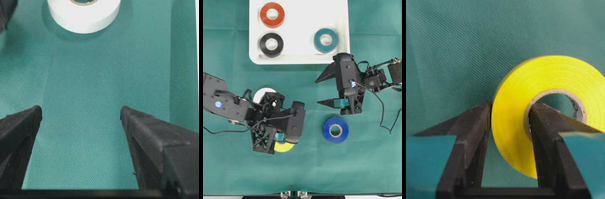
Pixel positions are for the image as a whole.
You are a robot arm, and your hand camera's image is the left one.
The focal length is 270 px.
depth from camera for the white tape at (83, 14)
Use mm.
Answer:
~262 mm.
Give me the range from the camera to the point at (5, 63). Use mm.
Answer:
~265 mm.
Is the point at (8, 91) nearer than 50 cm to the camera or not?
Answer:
Yes.
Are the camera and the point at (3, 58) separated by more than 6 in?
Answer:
Yes.
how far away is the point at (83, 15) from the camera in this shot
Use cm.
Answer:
~26.2 cm.
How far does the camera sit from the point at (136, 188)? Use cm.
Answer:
~23.1 cm.
